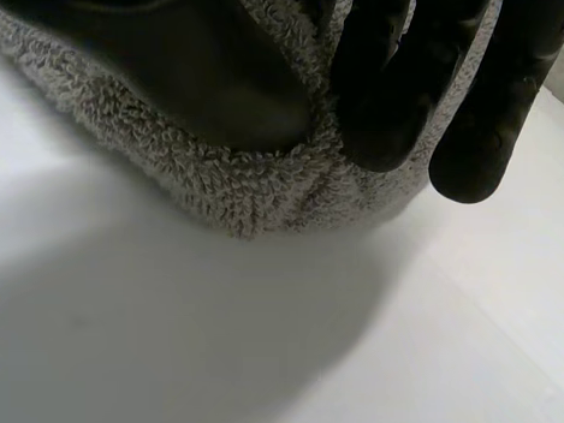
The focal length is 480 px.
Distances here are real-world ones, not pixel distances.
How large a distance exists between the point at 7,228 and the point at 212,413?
6.1cm

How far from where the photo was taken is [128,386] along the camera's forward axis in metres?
0.101

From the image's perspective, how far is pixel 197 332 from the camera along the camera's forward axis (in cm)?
11.6

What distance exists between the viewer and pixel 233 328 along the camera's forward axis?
12.1cm

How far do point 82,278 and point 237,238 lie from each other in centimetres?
4.2

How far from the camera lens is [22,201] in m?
0.115

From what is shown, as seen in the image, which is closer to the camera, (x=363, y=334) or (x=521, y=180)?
(x=363, y=334)

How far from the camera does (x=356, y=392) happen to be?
0.415 feet

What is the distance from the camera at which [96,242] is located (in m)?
0.117

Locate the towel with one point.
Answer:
(249,178)

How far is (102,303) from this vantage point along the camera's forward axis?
10.8 cm

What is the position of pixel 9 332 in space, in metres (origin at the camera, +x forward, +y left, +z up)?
(0.097, 0.053, -0.024)

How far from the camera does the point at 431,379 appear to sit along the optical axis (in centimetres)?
14.1

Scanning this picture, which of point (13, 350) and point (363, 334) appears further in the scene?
point (363, 334)

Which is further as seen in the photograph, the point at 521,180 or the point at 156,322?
the point at 521,180

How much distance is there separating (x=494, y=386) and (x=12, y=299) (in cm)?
14.0

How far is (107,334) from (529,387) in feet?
0.455

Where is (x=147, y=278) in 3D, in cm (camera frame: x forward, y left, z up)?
(11.7, 3.2, -1.6)
